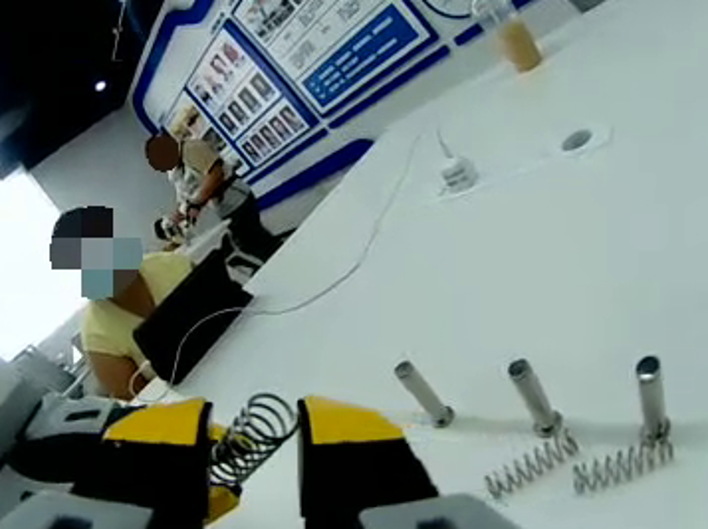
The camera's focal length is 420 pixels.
Q1. Point (461,80) is it farther from camera than point (163,438)? Write 1 for yes and 0 for no.
A1. 1

Q2. How far is point (383,214) from where the picture was taken in m?
A2. 0.68

Q3. point (465,68) vs point (155,385), which is further away
A3. point (465,68)

Q4. How far away from the viewer does point (112,58) sit in m?
A4. 3.55

Q5. Estimate depth: point (443,56). I need it in m.
A5. 2.15

